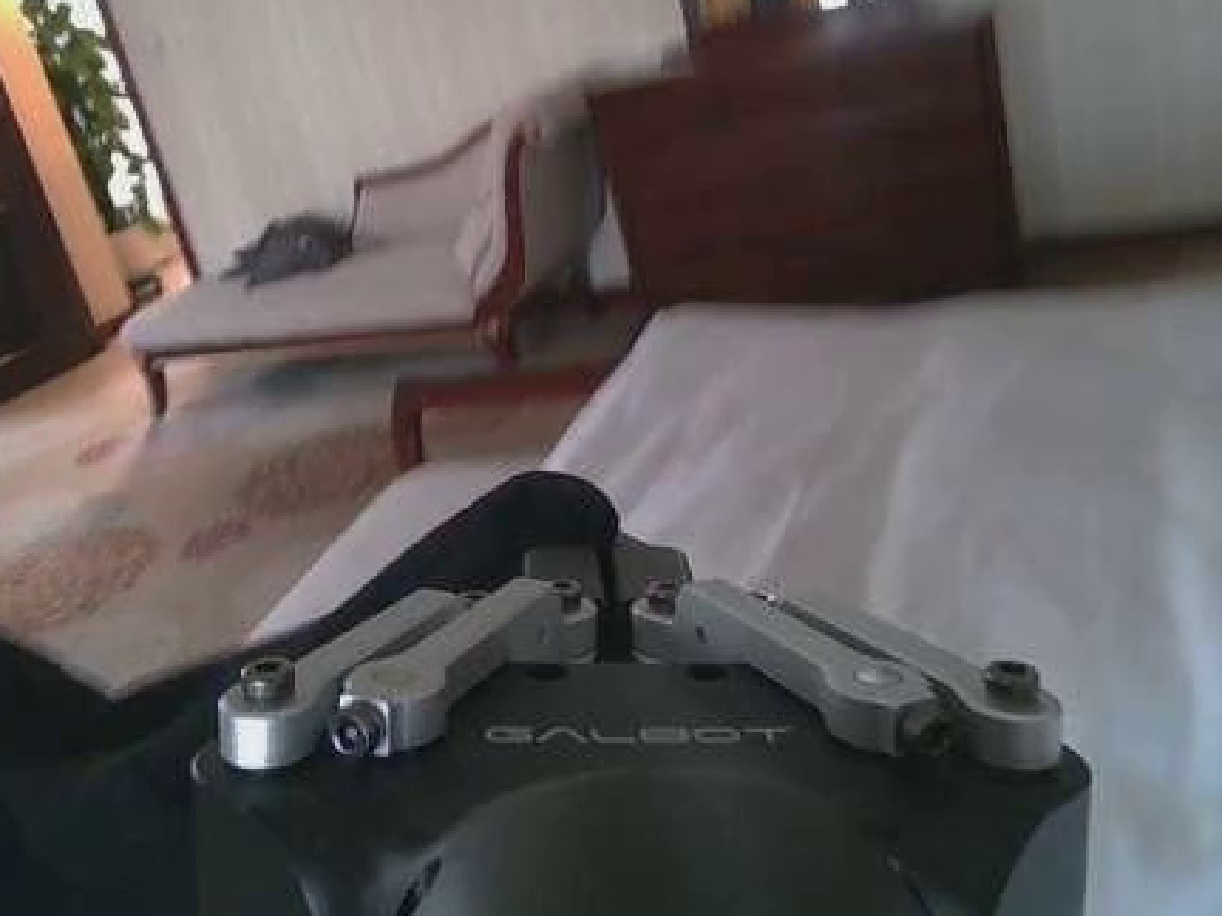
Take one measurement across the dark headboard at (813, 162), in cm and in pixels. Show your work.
True span ≈ 111.4 cm
Edges: (609, 187), (1003, 139)
Apparent span = √((1003 − 609)² + (187 − 139)²) = 397 px
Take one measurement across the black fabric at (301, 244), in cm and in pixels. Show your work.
True span ≈ 47.9 cm
Edges: (233, 262), (349, 233)
Apparent span = √((349 − 233)² + (262 − 233)²) = 120 px
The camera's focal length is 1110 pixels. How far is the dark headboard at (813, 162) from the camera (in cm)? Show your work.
Depth = focal length × true span ÷ apparent span = 1110 × 111.4 ÷ 397 = 311.5 cm
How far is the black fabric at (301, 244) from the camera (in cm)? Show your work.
Depth = focal length × true span ÷ apparent span = 1110 × 47.9 ÷ 120 = 443.1 cm
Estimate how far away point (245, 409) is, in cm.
394.8
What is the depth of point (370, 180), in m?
4.154
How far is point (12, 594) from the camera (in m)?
3.010
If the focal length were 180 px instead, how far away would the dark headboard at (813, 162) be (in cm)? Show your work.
Depth = focal length × true span ÷ apparent span = 180 × 111.4 ÷ 397 = 50.5 cm
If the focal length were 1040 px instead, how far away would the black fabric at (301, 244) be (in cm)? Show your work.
Depth = focal length × true span ÷ apparent span = 1040 × 47.9 ÷ 120 = 415.1 cm
